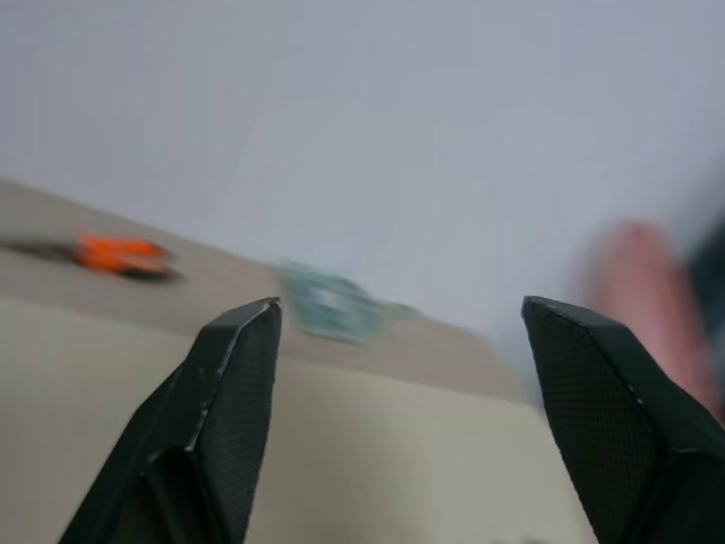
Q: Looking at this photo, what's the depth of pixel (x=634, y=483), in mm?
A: 63 mm
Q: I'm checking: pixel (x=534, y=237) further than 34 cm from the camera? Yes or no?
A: Yes
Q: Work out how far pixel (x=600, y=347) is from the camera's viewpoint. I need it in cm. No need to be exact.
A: 7 cm
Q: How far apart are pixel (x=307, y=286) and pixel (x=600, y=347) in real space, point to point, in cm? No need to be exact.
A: 55 cm
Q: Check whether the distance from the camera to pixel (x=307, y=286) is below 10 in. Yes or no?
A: No
